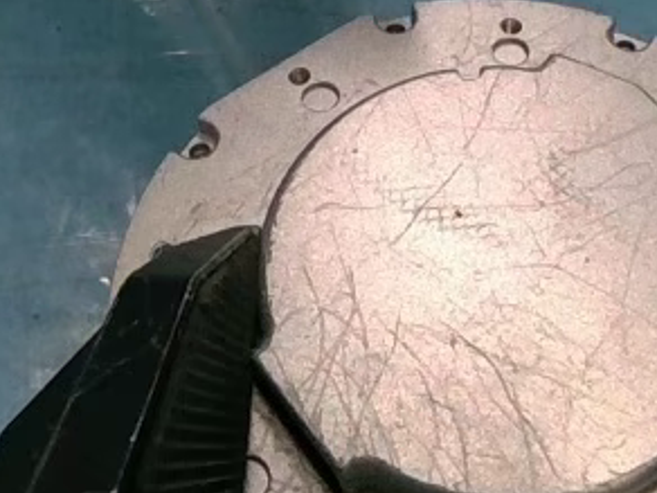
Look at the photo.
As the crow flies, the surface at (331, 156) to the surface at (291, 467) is 3.6 cm.
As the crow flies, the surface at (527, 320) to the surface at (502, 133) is 2.5 cm.
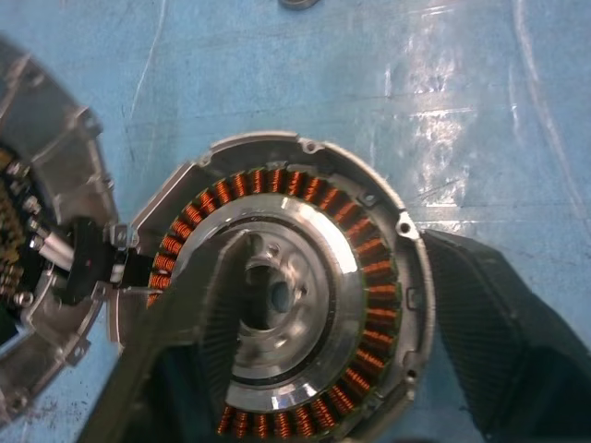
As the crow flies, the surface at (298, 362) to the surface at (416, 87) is 9.7 cm.
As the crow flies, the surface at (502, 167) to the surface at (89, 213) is 12.5 cm.
